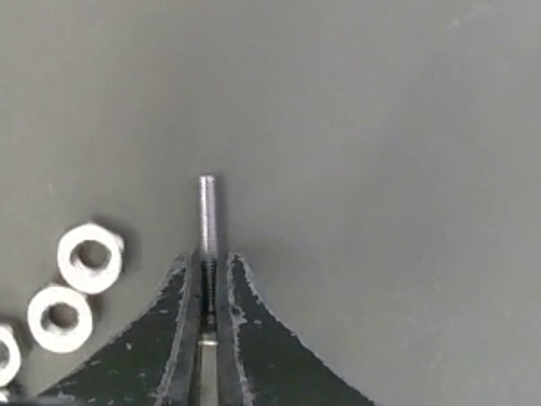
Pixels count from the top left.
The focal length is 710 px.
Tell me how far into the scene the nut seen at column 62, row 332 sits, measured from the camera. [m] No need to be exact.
0.15
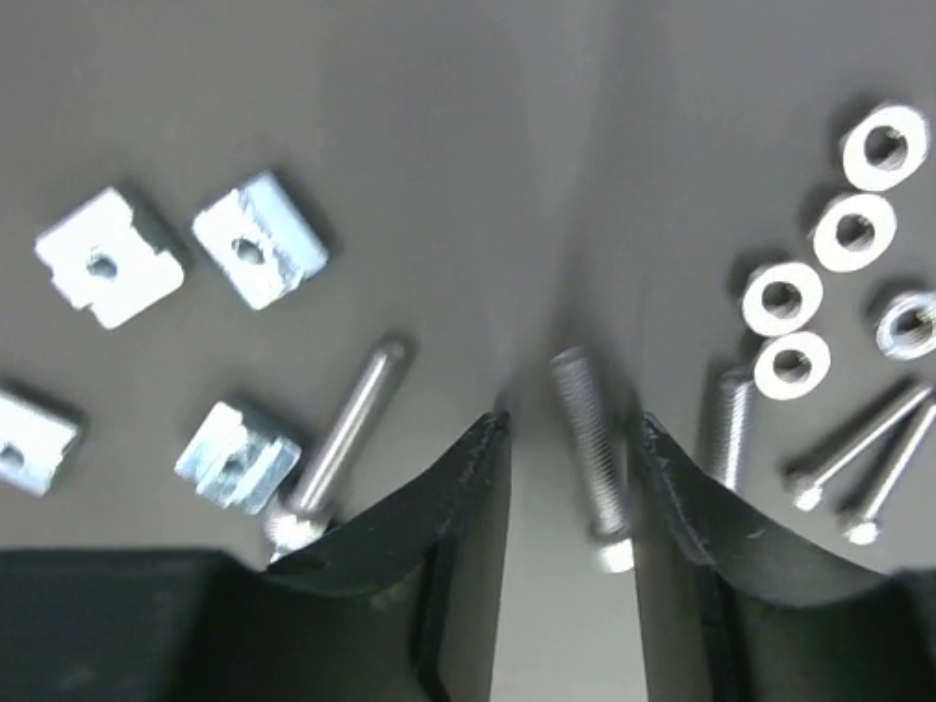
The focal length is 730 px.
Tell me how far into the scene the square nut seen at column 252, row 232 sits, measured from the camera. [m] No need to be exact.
0.13
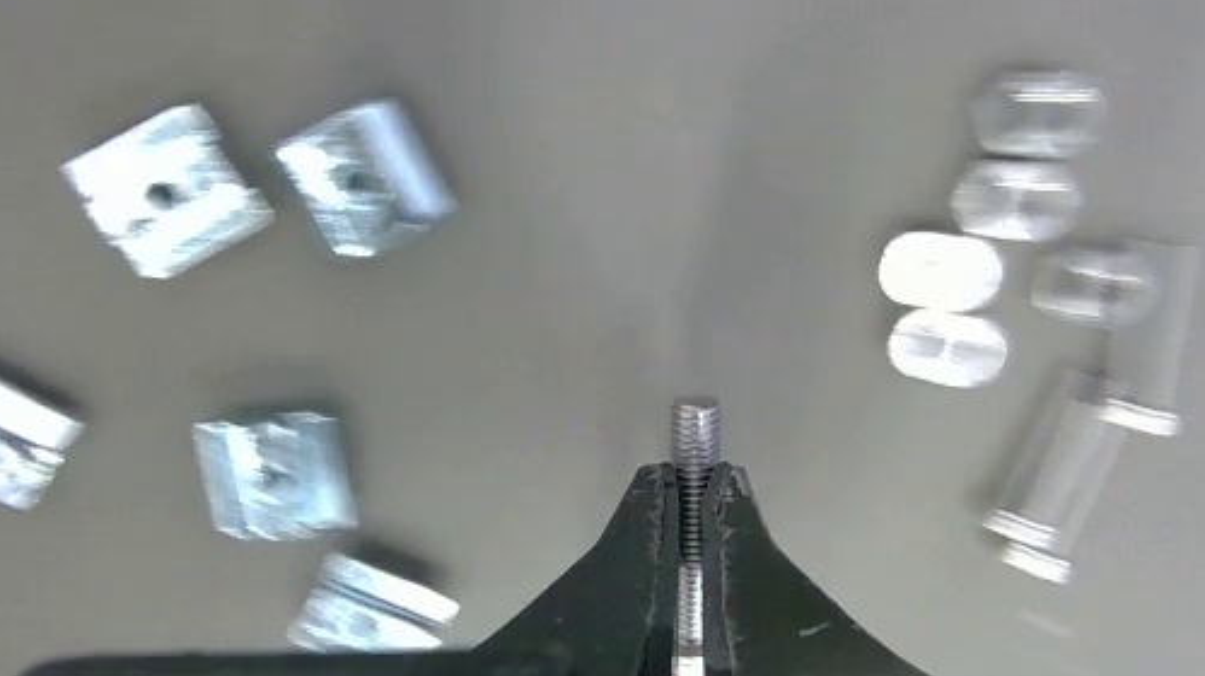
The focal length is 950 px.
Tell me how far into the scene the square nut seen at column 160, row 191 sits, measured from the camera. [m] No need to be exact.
0.14
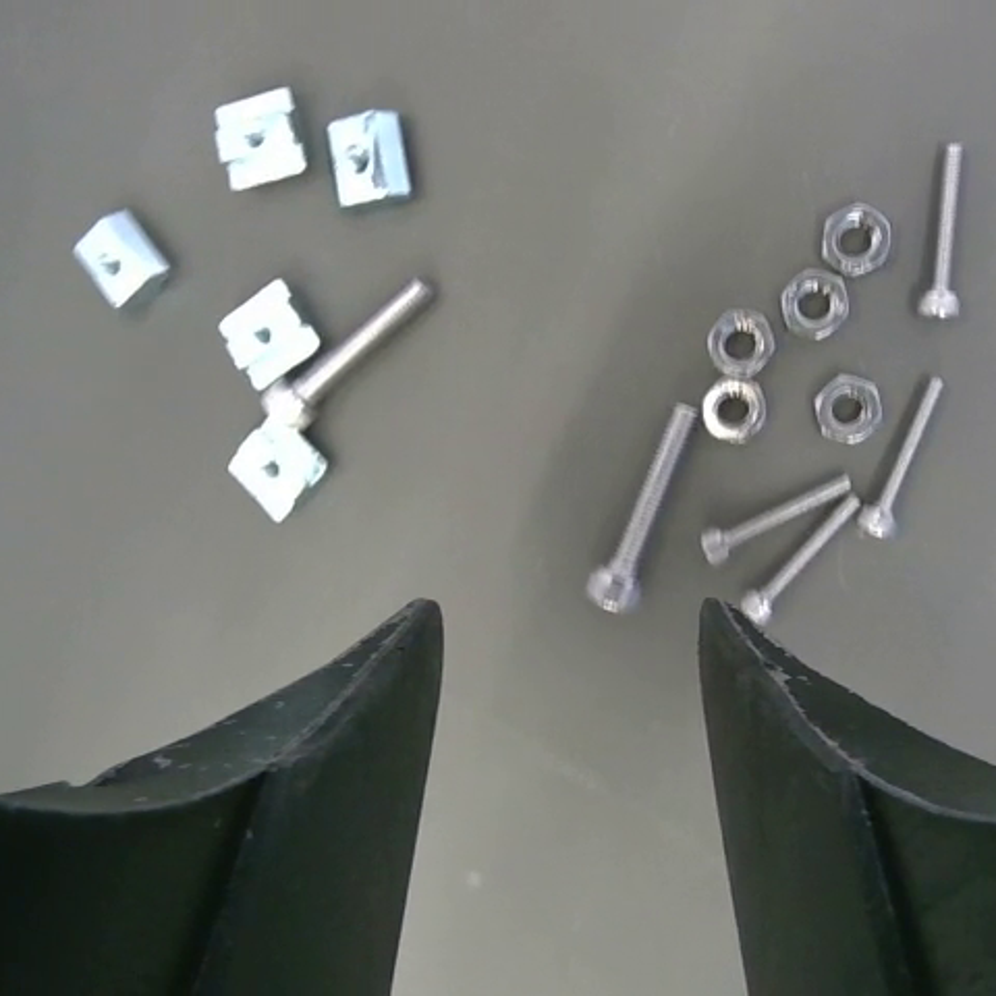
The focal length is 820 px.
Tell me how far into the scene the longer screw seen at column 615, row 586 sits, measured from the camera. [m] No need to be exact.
0.19
